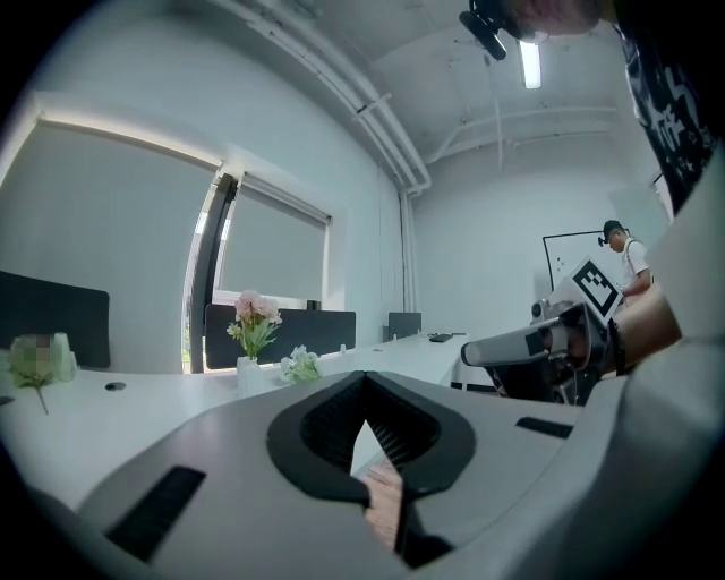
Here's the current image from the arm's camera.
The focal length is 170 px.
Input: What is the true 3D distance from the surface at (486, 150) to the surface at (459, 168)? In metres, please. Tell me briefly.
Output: Just about 0.58 m.
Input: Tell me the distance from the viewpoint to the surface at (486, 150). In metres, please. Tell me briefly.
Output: 1.85 m, roughly.
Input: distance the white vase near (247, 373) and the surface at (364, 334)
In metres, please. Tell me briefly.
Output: Close to 1.00 m.
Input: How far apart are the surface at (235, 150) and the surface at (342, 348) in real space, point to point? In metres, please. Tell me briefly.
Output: Best guess: 1.22 m.
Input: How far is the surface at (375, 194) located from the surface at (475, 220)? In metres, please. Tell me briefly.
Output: 1.38 m
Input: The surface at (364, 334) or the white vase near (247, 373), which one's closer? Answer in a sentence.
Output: It's the white vase near (247, 373).
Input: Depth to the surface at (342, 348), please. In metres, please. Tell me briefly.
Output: Approximately 0.97 m.
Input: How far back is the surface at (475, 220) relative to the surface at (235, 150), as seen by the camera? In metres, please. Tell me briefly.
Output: 1.34 m, approximately.
